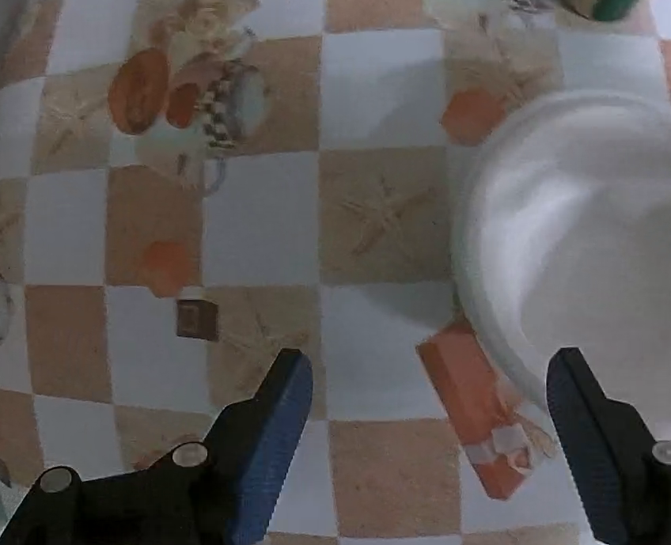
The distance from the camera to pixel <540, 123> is 168 mm.
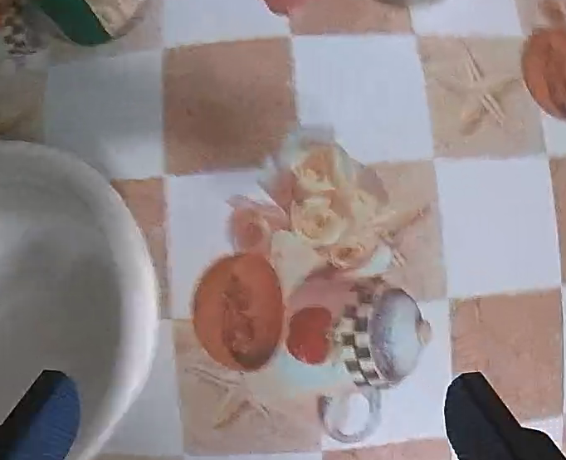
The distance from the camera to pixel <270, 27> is 235 mm.
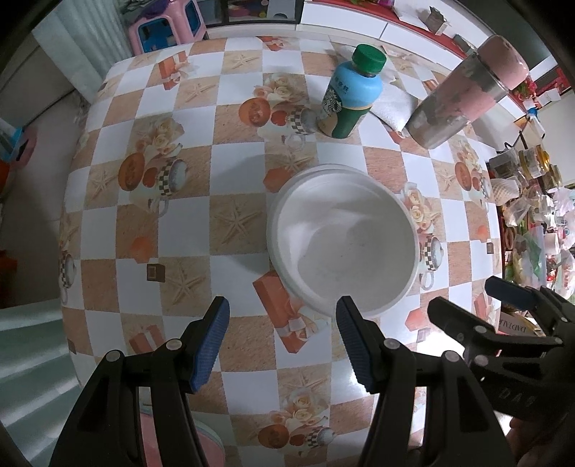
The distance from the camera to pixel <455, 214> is 256 mm.
